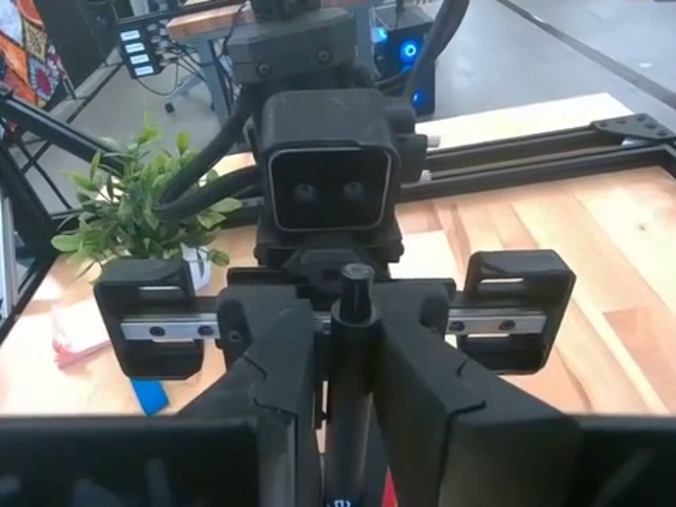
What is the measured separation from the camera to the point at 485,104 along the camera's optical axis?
8.435ft

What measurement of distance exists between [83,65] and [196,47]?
2.587 meters

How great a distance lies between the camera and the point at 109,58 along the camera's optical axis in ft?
12.720

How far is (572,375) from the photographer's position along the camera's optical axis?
34.3cm

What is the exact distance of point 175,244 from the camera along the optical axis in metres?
0.401

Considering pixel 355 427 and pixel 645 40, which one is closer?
pixel 355 427

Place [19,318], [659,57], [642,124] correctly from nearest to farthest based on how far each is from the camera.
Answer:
[19,318] → [642,124] → [659,57]

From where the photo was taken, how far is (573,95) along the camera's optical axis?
8.242 feet

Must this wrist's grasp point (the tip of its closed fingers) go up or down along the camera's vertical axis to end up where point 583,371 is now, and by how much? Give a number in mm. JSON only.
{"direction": "down", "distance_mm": 66}

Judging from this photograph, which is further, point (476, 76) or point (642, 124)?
point (476, 76)

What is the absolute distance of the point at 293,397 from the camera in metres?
0.063

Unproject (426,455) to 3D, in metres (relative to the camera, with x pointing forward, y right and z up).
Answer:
(0.071, 0.013, -0.031)

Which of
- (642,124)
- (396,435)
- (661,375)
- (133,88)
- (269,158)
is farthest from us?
(133,88)

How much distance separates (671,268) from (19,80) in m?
3.923

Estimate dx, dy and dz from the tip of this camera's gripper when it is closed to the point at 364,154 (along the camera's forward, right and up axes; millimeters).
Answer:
(46, 7, 52)

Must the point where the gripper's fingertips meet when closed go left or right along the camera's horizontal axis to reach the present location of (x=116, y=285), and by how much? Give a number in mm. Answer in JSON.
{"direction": "left", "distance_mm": 86}

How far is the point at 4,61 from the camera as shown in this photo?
9.781 feet

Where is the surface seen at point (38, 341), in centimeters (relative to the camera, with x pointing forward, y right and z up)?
(44.3, -30.6, -9.0)

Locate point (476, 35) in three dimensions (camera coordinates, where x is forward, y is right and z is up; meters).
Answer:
(3.443, 1.010, 1.599)

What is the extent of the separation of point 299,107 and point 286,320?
0.321 ft

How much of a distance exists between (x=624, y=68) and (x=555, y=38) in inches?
25.17

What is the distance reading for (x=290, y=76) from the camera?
0.211 meters

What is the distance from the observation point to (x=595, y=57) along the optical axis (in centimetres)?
284.4

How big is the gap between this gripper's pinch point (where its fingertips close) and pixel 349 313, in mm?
16

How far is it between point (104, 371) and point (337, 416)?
14.67 inches

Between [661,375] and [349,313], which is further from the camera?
[661,375]

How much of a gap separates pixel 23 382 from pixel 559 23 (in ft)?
12.806
